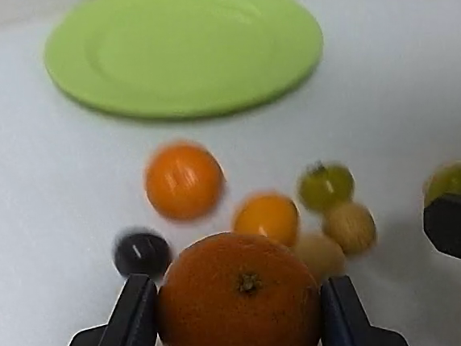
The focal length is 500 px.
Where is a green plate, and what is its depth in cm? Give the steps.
Position in the image: (164, 49)
Edges: (44, 52), (321, 43)
Size in pixels = sqrt((321 - 44)^2 + (52 - 43)^2) = 277 px
True size ≈ 21.7 cm
Depth = focal length * true size / size in pixels = 500 * 21.7 / 277 = 39.2 cm
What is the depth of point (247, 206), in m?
0.236
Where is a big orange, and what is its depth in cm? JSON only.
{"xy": [236, 300], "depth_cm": 9.9}
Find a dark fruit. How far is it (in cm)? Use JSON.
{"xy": [138, 253], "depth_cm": 22.1}
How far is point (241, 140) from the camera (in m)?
0.315
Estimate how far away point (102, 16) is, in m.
0.415
